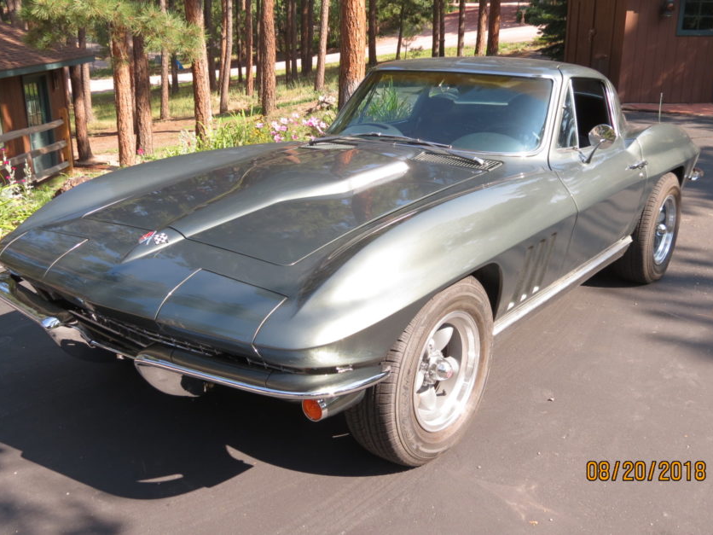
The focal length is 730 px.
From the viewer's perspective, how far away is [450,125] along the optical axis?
4253 mm

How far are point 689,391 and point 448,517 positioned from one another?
176cm

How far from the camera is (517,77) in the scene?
4.32 meters

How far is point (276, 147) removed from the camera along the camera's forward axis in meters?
4.70

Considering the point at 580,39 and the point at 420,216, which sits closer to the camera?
the point at 420,216

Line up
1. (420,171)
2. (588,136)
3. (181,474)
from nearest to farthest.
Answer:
(181,474)
(420,171)
(588,136)

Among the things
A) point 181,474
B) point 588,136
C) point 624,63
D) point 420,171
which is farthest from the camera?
point 624,63

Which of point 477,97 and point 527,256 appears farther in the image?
point 477,97

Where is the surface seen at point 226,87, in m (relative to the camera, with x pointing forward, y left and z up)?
(29.13, 5.18, 7.16)

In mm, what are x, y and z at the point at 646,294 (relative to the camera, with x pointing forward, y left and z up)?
(5189, -2054, -194)

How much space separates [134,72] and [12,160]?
26.8ft

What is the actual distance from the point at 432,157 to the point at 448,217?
0.90 m

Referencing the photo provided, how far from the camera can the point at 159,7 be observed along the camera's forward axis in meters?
12.8

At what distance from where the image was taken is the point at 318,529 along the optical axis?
9.18 ft

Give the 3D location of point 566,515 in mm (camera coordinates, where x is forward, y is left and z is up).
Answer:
(2892, -831, -981)

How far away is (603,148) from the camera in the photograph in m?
4.33

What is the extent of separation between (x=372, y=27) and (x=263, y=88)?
14.3 metres

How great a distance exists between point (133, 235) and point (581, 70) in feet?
9.98

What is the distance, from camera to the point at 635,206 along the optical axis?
4.78 m

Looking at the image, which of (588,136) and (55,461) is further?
(588,136)

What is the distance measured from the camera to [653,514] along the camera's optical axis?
2.91 m

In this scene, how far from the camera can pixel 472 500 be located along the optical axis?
117 inches

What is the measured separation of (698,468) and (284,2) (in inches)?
1768
